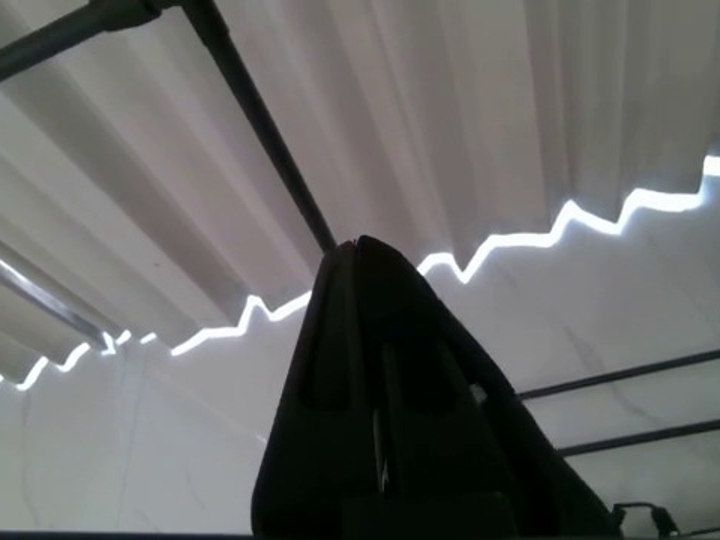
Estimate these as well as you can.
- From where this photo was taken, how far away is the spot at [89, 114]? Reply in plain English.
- The camera sees the spot at [89, 114] at a depth of 96.8 centimetres.
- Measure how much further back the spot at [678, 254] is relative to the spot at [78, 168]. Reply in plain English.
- Behind the spot at [78, 168], at a greater camera distance, sits the spot at [678, 254], by 24.2 centimetres.
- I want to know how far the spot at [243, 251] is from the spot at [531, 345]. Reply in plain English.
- The direct distance between the spot at [243, 251] and the spot at [531, 345] works out to 79.3 centimetres.
